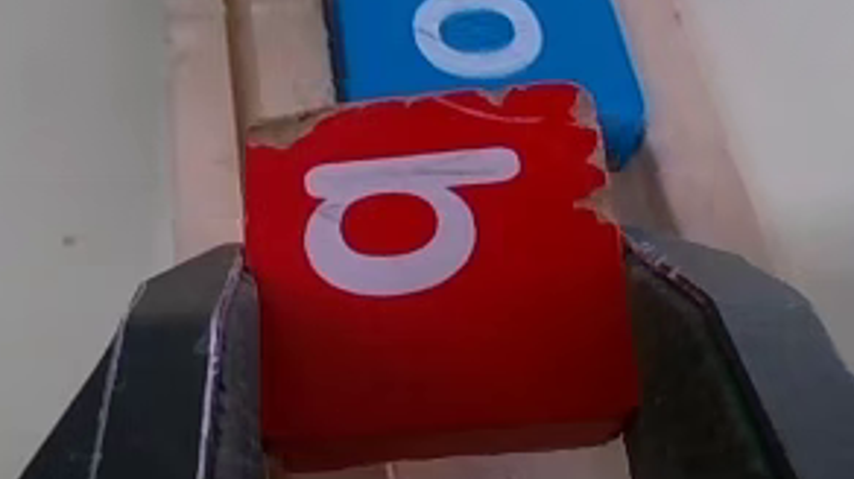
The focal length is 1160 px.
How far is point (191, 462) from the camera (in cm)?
6.7
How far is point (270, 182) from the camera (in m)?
0.10
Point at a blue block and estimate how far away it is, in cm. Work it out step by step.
Location: (504, 7)
Opposite edges: (338, 64), (624, 43)
Apparent size = √((624 - 338)² + (64 - 43)²) = 287 px
Real size ≈ 3.2 cm
Depth = focal length × real size / apparent size = 1160 × 3.2 / 287 = 12.9 cm
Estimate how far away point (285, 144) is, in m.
0.10
